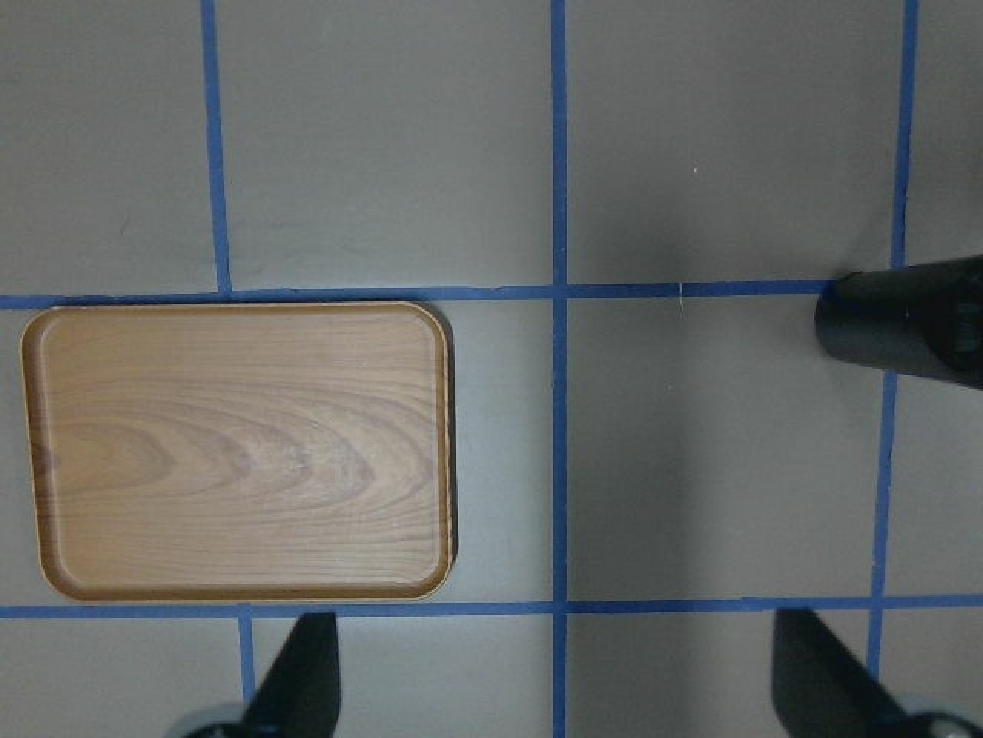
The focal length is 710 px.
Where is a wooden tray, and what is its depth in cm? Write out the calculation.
Location: (231, 452)
Edge pixels: (32, 455), (449, 449)
Size in pixels = sqrt((449 - 32)^2 + (455 - 449)^2) = 417 px
Actual size: about 31.1 cm
Depth = focal length * actual size / size in pixels = 710 * 31.1 / 417 = 53.0 cm
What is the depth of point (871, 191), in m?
0.503
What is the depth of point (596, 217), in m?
0.506
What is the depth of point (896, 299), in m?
0.413
